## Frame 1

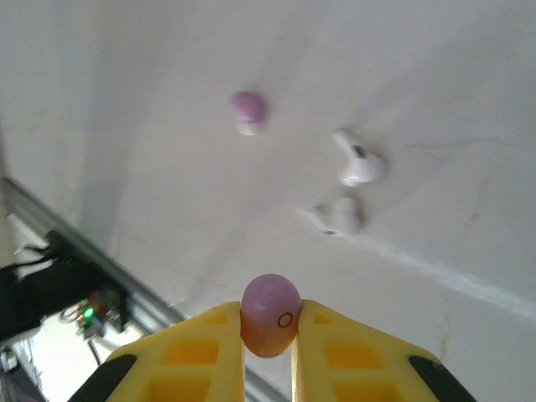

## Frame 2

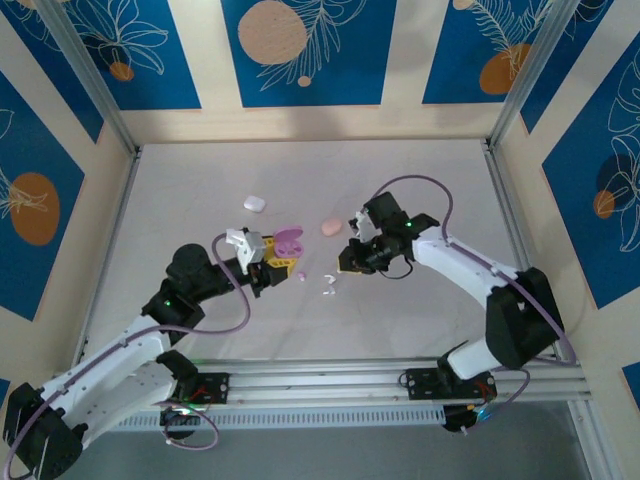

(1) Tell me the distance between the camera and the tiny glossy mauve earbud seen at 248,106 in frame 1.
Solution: Approximately 20.4 centimeters
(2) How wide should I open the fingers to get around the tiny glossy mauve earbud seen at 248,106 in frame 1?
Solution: Approximately 2.0 centimeters
